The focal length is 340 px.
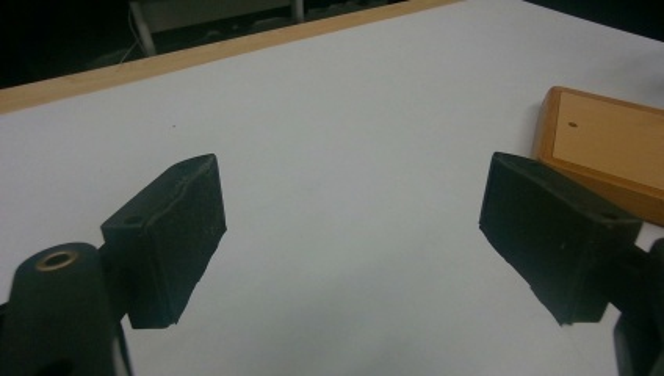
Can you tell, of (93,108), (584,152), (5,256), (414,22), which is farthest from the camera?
(414,22)

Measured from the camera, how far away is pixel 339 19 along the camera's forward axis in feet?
1.636

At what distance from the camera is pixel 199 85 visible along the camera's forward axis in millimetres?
345

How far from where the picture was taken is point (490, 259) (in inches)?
7.98

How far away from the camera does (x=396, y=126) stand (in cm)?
30.1

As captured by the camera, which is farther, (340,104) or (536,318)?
(340,104)

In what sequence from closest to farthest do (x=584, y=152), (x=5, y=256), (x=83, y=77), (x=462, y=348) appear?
1. (x=462, y=348)
2. (x=5, y=256)
3. (x=584, y=152)
4. (x=83, y=77)

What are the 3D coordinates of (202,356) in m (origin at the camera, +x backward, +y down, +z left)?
(-0.159, 0.079, 0.061)

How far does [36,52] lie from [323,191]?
5.762ft

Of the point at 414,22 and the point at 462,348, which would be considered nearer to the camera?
the point at 462,348

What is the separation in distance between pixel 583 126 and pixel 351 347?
24.9 cm

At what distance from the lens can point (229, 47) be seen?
414 millimetres

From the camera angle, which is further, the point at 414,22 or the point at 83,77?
the point at 414,22

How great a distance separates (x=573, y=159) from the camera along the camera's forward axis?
236 millimetres

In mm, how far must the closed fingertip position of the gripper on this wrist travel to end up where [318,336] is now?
99

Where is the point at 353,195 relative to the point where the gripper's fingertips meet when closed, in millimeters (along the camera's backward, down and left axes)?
(-131, 9, -10)

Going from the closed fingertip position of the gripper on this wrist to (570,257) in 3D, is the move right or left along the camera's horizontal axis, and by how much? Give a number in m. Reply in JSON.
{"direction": "right", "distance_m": 0.047}

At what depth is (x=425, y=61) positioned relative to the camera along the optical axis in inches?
15.56

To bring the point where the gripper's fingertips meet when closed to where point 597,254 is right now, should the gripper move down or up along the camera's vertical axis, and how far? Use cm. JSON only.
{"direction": "down", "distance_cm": 1.8}

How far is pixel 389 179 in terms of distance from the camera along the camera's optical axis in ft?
0.822

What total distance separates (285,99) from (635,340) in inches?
12.11

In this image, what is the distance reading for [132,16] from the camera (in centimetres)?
150.9

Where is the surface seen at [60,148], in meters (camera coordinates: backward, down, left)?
(-0.269, -0.032, 0.217)

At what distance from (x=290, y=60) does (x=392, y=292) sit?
0.301 meters

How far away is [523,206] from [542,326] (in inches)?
4.93

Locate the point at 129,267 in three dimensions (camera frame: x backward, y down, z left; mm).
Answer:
(-67, 16, 40)

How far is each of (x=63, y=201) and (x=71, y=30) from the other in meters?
1.686
